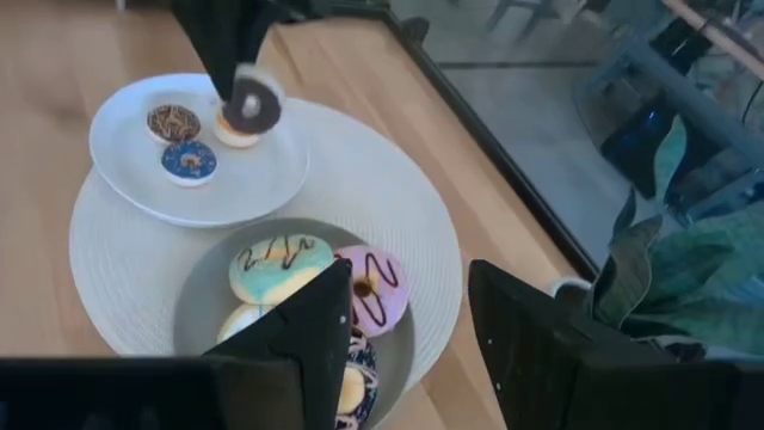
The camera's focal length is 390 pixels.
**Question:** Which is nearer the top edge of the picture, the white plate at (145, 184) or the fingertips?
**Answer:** The white plate at (145, 184)

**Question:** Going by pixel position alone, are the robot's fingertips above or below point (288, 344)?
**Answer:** Above

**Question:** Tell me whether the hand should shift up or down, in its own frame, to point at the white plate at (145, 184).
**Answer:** Down

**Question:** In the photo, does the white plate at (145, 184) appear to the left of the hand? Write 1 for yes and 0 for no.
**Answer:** 1

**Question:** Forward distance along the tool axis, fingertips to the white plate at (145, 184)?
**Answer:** Roughly 9.2in

